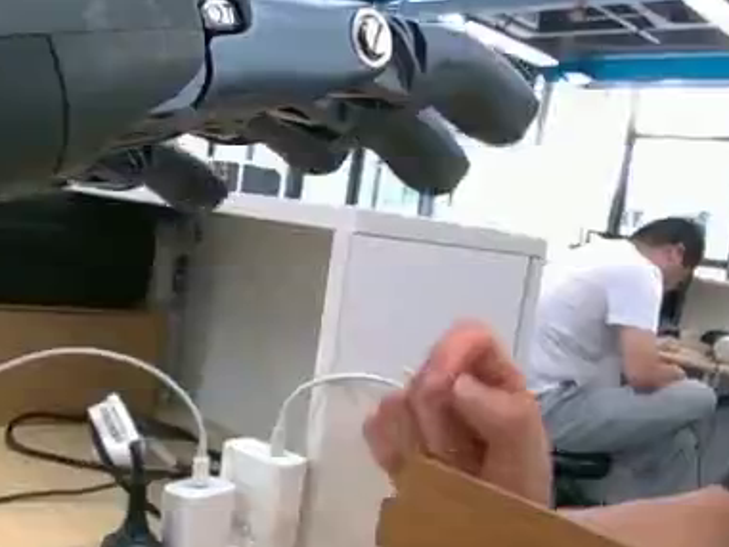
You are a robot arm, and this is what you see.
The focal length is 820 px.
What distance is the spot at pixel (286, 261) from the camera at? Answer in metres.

0.828

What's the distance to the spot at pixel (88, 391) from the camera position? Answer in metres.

0.825

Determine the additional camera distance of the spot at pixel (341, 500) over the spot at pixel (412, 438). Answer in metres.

0.133

